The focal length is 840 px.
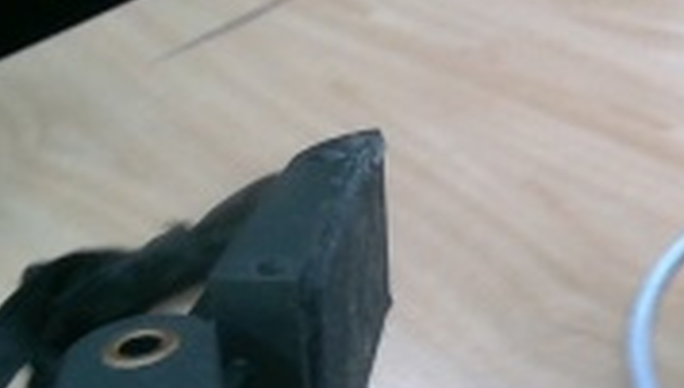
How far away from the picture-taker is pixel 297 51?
1.355 ft

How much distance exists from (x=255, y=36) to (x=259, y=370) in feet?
1.214

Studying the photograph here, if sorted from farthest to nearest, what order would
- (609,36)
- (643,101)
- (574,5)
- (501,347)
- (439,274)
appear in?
(574,5), (609,36), (643,101), (439,274), (501,347)

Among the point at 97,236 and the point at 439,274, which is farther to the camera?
the point at 97,236

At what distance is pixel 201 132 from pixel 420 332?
0.155 m

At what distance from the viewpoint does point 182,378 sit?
6.8 cm

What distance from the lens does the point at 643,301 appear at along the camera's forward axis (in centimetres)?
24.8

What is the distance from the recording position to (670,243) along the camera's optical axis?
0.878 feet

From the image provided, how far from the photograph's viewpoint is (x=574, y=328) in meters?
0.252

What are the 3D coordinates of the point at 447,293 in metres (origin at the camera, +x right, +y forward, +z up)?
(0.035, 0.275, -0.033)

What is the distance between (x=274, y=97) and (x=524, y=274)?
15.9 centimetres

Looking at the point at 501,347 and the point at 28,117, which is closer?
the point at 501,347

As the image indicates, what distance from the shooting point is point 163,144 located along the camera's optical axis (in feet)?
1.232

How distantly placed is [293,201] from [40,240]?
0.909ft

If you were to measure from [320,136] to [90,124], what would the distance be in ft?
0.361

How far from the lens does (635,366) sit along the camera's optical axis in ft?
0.758

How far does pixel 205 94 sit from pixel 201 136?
0.111 feet

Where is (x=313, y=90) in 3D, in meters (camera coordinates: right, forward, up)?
(-0.011, 0.385, 0.047)

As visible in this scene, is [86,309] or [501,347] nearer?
[501,347]

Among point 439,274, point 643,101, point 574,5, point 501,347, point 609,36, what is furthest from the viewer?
point 574,5

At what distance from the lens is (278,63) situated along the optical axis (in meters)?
0.408

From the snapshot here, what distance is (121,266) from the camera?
0.954ft

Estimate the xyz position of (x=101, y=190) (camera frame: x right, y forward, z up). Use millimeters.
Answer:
(-93, 361, 2)
